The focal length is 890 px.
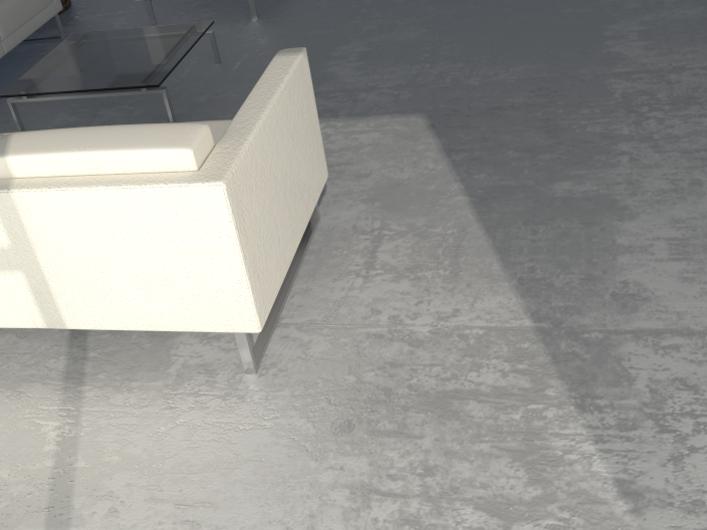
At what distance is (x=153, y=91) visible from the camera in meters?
3.72

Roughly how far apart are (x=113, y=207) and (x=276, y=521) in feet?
2.69

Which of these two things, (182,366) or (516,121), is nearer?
(182,366)

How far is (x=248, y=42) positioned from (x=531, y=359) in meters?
2.78

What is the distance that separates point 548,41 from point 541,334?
198 cm

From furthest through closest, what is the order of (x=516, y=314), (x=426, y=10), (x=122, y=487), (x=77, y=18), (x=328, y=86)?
(x=77, y=18) > (x=426, y=10) > (x=328, y=86) > (x=516, y=314) > (x=122, y=487)

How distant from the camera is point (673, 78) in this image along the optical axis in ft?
11.2

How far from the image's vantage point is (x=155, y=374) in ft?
7.88

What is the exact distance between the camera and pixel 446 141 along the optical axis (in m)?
3.28

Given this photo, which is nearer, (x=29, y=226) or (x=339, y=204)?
(x=29, y=226)

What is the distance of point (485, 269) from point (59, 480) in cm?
130

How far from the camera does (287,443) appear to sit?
212cm

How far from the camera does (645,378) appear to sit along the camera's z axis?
7.03 ft

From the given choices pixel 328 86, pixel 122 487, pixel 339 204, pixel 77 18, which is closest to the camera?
pixel 122 487

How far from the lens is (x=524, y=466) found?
1.97 metres

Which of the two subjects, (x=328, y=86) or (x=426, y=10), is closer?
(x=328, y=86)

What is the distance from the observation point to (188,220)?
2.07 metres

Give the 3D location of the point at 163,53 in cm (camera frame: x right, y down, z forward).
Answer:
(-85, -95, 396)

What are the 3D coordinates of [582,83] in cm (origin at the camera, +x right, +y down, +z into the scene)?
(88, -70, 351)

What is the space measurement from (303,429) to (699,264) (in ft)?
3.85

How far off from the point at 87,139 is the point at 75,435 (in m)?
0.75

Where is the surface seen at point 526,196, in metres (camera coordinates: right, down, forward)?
(0.55, -0.22, 2.89)

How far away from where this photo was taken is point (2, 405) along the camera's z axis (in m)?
2.38
